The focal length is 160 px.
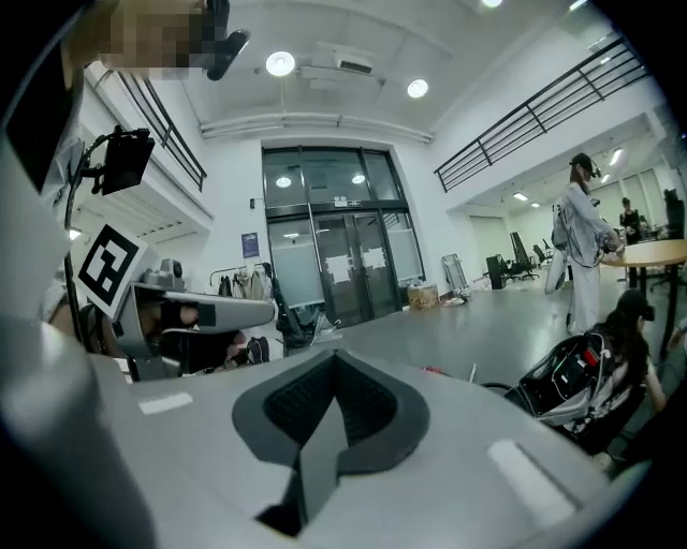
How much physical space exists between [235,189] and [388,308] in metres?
4.193

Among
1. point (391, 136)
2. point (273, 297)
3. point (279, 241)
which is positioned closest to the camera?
point (273, 297)

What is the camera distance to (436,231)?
389.0 cm

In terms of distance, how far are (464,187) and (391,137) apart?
253.5 centimetres

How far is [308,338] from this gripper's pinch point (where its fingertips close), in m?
2.985

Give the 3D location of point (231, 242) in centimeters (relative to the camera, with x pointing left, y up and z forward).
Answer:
(201.1, 47.2, 262.7)

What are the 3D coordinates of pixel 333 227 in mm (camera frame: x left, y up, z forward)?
(170, 896, 3490)

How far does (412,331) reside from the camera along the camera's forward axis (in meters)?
2.366

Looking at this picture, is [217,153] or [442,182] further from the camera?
[442,182]

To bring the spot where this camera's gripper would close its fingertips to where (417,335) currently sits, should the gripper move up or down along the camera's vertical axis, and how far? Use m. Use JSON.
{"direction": "down", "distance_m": 0.953}

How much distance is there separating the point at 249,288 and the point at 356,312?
2191 millimetres

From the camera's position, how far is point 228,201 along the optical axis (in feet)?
8.796

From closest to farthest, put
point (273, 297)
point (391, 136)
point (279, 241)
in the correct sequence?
point (273, 297) → point (279, 241) → point (391, 136)

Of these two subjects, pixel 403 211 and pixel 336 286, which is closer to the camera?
pixel 336 286

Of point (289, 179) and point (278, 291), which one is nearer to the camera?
point (278, 291)

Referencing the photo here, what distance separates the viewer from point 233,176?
2.749 meters

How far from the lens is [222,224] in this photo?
102.91 inches

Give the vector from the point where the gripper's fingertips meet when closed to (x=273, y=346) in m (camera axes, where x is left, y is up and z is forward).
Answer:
(1.027, -1.144, 2.120)

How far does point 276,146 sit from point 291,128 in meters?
0.588

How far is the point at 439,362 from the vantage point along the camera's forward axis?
1399 millimetres

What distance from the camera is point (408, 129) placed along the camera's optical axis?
141.53 inches

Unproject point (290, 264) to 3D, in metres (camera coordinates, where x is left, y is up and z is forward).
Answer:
(1.026, 0.086, 3.195)

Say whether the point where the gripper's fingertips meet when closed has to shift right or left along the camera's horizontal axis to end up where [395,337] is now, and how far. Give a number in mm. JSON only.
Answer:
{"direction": "right", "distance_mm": 850}

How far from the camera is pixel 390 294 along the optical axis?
3.689m

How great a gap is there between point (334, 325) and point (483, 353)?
2.372m

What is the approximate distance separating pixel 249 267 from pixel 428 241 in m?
4.001

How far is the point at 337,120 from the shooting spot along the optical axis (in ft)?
10.360
